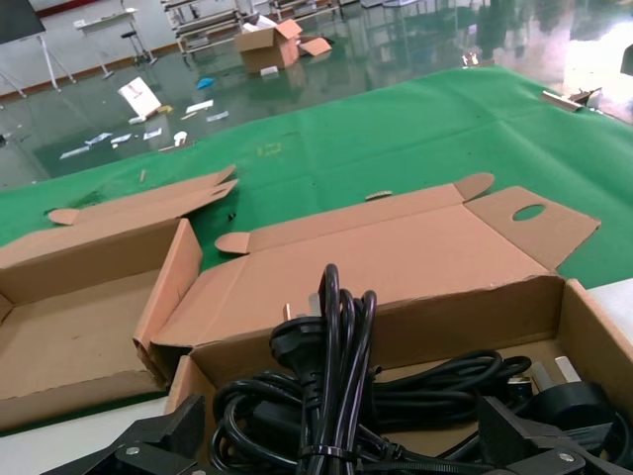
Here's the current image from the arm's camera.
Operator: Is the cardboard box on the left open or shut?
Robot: It is open.
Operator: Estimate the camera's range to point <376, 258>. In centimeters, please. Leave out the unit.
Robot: 32.8
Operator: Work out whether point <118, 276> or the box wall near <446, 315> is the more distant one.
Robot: point <118, 276>
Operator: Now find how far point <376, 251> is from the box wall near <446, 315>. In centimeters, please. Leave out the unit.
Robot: 10.3
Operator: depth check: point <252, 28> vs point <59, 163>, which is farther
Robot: point <252, 28>
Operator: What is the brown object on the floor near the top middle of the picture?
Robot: It is a cardboard box with its flaps open.
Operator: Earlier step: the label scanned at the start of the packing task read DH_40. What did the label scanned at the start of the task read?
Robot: DH_40
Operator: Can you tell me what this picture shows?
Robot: Bundled black cables with plugs sit in an open cardboard box beside another open box on a green-covered table, with a littered, shiny floor beyond and dark gripper parts at the bottom edge.
